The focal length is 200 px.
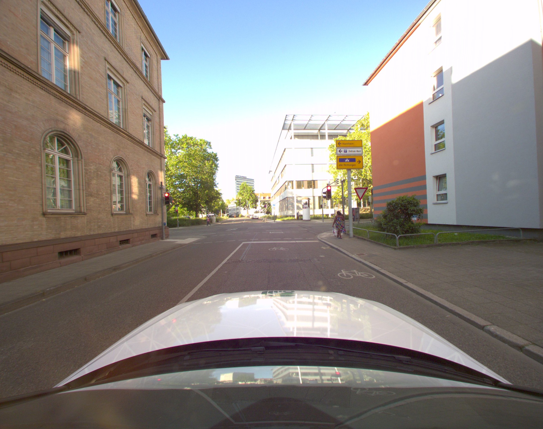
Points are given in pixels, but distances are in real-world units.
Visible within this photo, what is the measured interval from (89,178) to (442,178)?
1713 centimetres

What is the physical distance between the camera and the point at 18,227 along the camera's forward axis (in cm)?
566

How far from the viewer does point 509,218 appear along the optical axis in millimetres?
8042

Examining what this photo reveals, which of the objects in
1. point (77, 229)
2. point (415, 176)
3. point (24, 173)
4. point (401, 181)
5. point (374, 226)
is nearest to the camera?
point (24, 173)

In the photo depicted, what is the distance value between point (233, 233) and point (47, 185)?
11.6m

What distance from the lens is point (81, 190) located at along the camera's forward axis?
780 centimetres

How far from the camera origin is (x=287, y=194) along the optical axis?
47.1 meters

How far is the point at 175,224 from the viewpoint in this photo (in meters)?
33.1

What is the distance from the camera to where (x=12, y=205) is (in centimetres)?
553

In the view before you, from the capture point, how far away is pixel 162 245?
11.3 meters

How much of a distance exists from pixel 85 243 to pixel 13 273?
2.42 metres

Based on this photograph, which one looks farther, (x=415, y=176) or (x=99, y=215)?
(x=415, y=176)

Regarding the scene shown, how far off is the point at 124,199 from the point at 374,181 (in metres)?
17.5

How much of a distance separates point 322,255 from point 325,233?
7.76m

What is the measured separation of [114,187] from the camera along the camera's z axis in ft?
33.0

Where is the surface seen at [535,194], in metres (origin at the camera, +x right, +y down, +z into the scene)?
(9.29, -0.65, 7.25)

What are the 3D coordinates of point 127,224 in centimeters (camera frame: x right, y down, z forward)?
(-764, 60, 1053)

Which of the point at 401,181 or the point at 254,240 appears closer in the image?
the point at 254,240

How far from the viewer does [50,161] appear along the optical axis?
7.00 meters

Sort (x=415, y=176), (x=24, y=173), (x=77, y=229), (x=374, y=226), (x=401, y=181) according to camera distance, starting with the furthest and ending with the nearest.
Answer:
(x=401, y=181)
(x=415, y=176)
(x=374, y=226)
(x=77, y=229)
(x=24, y=173)

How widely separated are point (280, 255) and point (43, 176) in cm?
801

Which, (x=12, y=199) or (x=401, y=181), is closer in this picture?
(x=12, y=199)

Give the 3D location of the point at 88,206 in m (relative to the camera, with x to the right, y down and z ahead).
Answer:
(-7.43, -0.26, 8.09)
